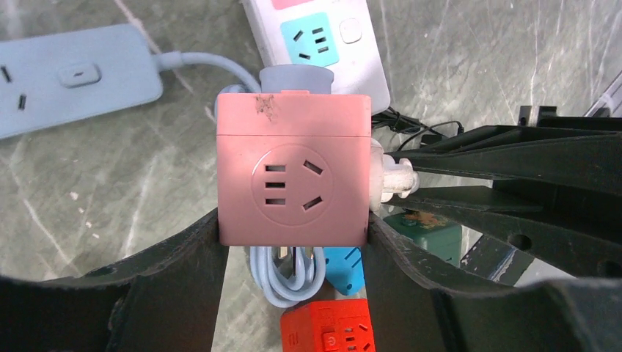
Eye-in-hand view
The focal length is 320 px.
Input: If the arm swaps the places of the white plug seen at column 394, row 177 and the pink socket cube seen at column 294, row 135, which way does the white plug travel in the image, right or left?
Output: left
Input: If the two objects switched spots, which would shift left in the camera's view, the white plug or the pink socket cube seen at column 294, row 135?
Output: the white plug
